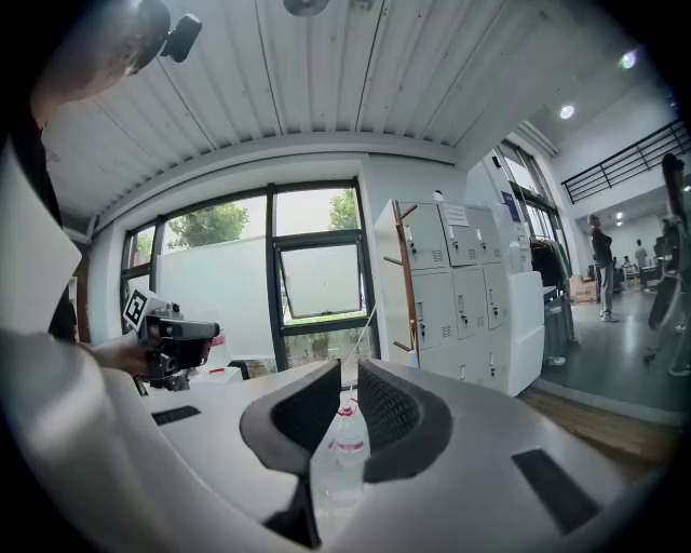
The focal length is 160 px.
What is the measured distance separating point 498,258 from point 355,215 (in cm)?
141.1

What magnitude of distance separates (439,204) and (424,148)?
1.165m

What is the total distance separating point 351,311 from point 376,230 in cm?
86.9

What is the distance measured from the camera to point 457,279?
915 millimetres

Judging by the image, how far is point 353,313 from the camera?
1.660 metres

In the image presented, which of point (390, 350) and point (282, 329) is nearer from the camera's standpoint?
point (390, 350)

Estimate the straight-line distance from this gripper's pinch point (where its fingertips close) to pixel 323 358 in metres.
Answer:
1.707

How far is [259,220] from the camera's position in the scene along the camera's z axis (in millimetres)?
1573

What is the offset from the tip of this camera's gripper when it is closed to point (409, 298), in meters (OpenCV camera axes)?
(0.282, 0.038, 0.588)

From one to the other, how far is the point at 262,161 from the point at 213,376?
6.342 feet

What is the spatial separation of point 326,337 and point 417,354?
113.5cm

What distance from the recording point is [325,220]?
1.701m

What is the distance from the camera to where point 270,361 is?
55.10 inches

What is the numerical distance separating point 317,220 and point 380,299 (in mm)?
1055

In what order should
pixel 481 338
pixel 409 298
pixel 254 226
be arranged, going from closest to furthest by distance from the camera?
pixel 409 298 → pixel 481 338 → pixel 254 226

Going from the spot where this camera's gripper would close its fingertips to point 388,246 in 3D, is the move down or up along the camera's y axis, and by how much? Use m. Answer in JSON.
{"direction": "up", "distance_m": 0.268}

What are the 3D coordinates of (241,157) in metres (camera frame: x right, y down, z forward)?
(-1.050, -1.197, 1.223)

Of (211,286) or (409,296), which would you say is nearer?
(409,296)

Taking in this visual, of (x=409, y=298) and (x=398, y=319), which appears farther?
(x=398, y=319)

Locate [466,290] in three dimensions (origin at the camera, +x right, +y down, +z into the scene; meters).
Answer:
(0.770, 0.076, 0.916)

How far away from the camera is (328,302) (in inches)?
68.80

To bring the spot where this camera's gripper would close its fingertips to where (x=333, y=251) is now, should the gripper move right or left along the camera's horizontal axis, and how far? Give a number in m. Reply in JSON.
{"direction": "left", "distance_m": 0.146}

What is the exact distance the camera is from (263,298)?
1459mm

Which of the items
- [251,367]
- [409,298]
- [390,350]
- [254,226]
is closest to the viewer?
[409,298]

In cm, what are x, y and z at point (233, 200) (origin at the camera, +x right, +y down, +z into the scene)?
(-132.4, -90.7, 156.8)

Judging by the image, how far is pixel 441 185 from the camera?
1.588 meters

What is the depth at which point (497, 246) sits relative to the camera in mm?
997
